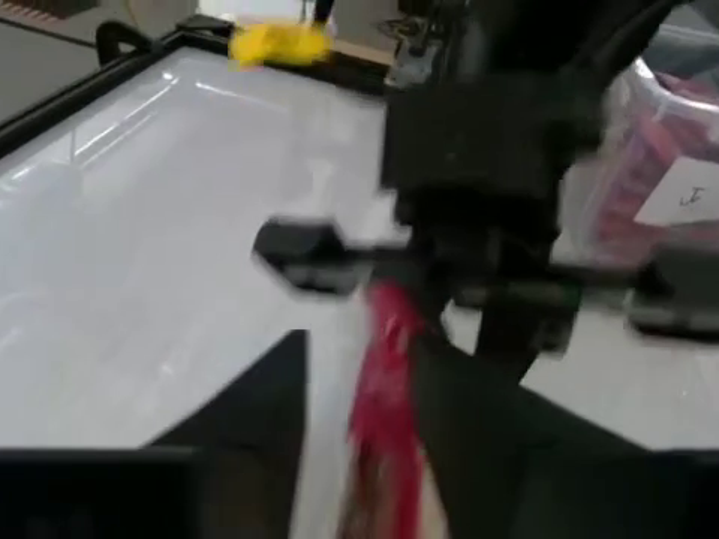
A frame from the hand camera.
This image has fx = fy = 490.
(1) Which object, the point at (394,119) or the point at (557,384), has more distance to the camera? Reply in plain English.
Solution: Depth comparison of the point at (394,119) and the point at (557,384): the farther is the point at (557,384).
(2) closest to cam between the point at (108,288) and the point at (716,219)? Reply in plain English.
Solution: Checking the point at (108,288) against the point at (716,219), the one with less depth is the point at (108,288).
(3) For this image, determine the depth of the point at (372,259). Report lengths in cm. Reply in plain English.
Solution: From the lens, the point at (372,259) is about 19.9 cm away.
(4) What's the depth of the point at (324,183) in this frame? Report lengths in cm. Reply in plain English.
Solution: Seen from the camera, the point at (324,183) lies at a depth of 46.4 cm.
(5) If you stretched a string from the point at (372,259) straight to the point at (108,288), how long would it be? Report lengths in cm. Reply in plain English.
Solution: The actual distance between the point at (372,259) and the point at (108,288) is close to 21.3 cm.
